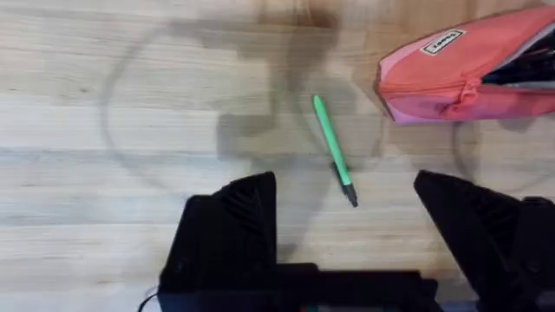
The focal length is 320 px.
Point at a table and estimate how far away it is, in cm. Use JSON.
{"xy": [130, 103], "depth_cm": 33.6}
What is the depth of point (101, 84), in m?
0.33
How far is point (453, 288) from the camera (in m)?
0.45
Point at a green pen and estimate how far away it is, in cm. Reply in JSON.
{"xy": [331, 139], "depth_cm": 36.2}
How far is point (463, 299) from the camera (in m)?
0.46
